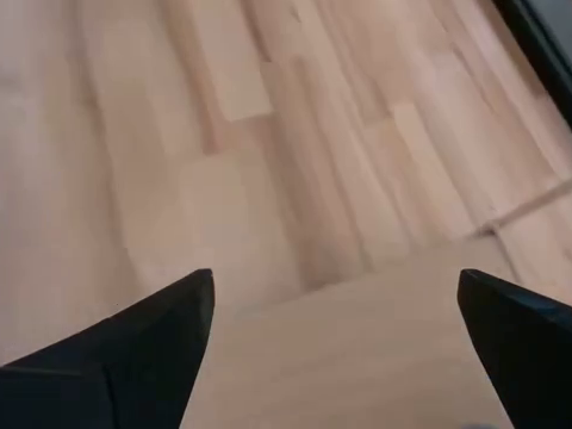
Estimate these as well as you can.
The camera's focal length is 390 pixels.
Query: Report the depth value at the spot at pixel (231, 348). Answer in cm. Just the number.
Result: 21.6
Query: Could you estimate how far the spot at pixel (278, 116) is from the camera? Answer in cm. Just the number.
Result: 32.2
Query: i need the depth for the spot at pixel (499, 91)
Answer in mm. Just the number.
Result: 344
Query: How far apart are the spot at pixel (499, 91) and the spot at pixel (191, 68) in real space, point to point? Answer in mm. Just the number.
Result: 278
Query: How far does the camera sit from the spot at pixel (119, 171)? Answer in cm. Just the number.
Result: 29.9
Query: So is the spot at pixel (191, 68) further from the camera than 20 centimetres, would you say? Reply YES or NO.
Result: YES.
